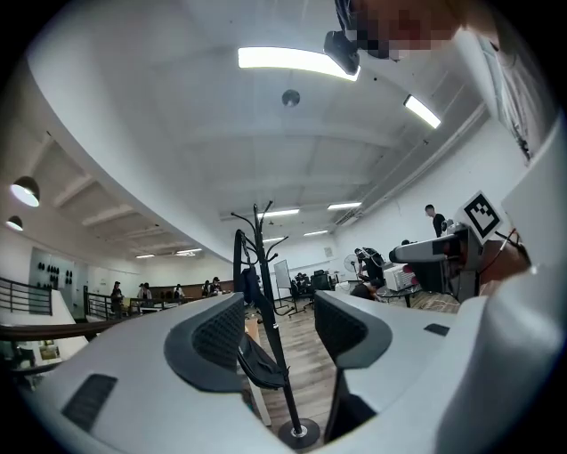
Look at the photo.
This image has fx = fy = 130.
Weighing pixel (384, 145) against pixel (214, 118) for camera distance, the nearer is pixel (214, 118).
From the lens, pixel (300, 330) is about 2.51 m away.
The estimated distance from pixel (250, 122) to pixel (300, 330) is 4.29 m.
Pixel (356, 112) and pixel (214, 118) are 2.71 m apart.
